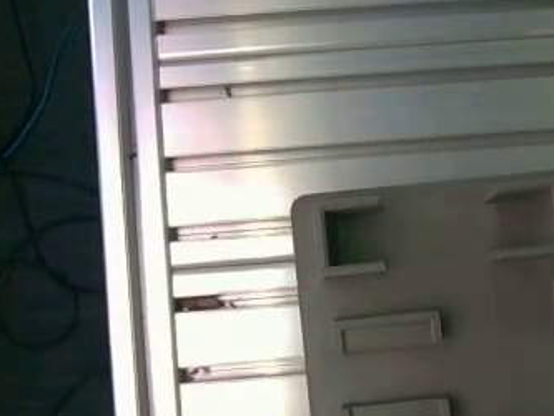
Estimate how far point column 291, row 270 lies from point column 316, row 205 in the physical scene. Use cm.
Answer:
5.8 cm
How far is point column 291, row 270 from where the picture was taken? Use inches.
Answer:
14.6 in
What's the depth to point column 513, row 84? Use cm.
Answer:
36.9 cm
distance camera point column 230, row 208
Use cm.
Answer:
38.0 cm
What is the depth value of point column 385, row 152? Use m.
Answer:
0.375 m
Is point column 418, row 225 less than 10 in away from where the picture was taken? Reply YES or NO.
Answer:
NO
